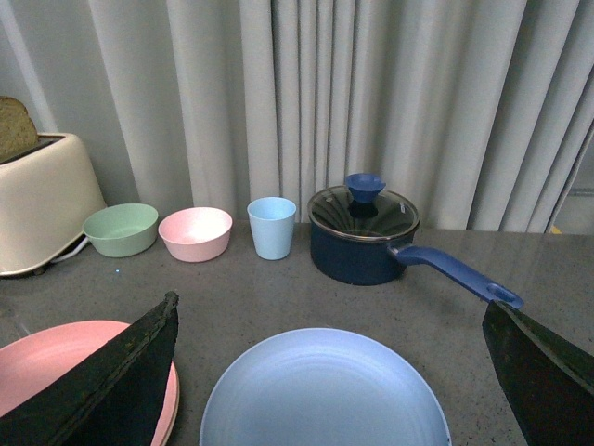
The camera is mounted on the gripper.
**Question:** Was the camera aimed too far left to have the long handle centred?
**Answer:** Yes

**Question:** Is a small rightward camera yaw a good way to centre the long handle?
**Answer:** Yes

